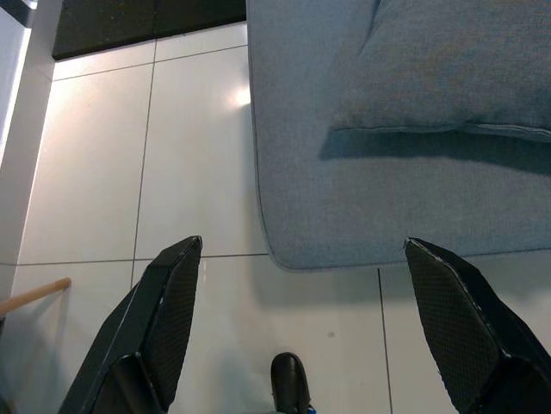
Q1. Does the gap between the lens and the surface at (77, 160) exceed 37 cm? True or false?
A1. True.

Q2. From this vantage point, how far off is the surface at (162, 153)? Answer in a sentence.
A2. The surface at (162, 153) lies at roughly 86.2 cm from the camera.

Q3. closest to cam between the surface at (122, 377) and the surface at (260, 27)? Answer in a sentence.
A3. Comparing how far the surface at (122, 377) and the surface at (260, 27) are from the camera, the nearer is the surface at (122, 377).

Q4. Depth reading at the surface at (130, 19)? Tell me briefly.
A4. The surface at (130, 19) sits 102.3 cm from the camera.

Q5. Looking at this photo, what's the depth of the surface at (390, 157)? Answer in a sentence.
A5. Looking through the camera, the surface at (390, 157) is about 40.0 cm away.

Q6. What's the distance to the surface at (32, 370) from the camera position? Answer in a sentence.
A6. The z-distance from the camera to the surface at (32, 370) is 80.0 cm.

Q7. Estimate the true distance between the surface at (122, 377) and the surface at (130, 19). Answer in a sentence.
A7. The direct distance between the surface at (122, 377) and the surface at (130, 19) works out to 118.9 cm.

